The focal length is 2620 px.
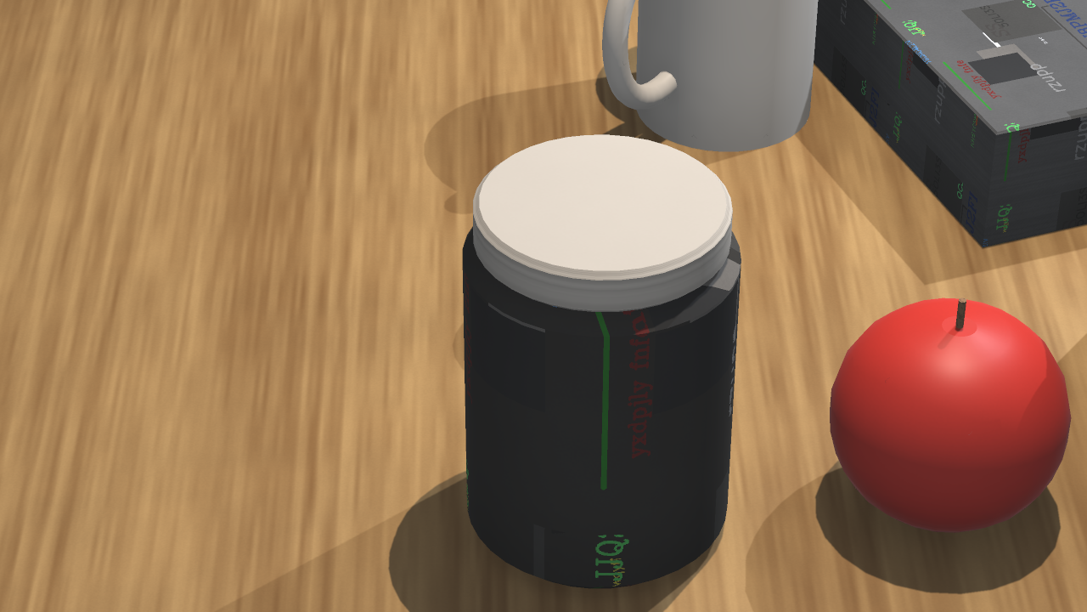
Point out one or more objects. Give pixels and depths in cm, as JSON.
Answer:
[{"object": "jar", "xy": [599, 359], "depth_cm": 78.3}]

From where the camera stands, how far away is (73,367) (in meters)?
0.939

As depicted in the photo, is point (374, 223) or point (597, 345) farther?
point (374, 223)

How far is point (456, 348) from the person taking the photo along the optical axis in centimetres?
94.9

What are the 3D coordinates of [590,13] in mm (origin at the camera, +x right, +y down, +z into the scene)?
(21, -128, 1149)

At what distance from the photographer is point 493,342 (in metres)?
0.798

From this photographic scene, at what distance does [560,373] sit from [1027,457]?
155 mm

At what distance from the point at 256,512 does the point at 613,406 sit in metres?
0.147

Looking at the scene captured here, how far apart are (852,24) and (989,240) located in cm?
12.2

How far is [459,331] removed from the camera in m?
0.957

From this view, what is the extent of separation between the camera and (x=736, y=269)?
805 millimetres

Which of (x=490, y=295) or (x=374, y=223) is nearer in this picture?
(x=490, y=295)

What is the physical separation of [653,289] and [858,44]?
32.4 cm

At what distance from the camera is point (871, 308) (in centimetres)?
97.0

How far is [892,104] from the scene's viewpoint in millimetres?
1049

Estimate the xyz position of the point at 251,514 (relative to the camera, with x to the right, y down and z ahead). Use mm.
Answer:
(-97, 69, 873)

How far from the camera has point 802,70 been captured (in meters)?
1.053

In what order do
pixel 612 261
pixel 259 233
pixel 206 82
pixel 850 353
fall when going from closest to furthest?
pixel 612 261
pixel 850 353
pixel 259 233
pixel 206 82
